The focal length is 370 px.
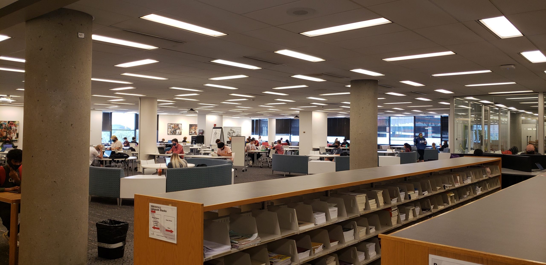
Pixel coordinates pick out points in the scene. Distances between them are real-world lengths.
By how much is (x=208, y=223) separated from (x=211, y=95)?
10.9 metres

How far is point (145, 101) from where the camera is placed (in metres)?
14.1

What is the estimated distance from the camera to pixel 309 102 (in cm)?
1588

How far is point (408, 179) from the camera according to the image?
5.41 metres

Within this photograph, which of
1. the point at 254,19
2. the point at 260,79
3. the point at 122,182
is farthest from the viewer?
the point at 260,79

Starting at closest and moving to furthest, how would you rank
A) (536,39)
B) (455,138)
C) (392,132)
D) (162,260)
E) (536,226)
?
(536,226), (162,260), (536,39), (455,138), (392,132)

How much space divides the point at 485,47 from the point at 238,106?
45.1ft

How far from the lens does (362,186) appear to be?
4.62 m

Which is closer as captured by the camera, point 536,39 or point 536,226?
point 536,226

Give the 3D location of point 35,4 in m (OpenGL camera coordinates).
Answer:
(-2.28, 1.23, -3.54)

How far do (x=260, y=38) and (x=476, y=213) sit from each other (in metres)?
3.95

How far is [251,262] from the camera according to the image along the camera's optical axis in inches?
110

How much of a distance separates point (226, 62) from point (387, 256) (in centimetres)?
607

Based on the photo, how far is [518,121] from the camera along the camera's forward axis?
523 inches

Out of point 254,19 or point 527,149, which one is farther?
point 527,149

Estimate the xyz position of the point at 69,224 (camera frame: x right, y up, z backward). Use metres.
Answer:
(-2.12, -0.96, -3.84)

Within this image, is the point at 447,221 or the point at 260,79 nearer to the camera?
the point at 447,221

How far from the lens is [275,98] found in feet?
46.2

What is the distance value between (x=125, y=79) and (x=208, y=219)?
315 inches

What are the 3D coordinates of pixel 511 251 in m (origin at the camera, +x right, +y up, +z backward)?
(0.96, -0.48, -1.49)

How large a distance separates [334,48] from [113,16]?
129 inches

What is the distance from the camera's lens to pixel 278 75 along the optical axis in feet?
28.3

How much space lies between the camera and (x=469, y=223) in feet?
6.32
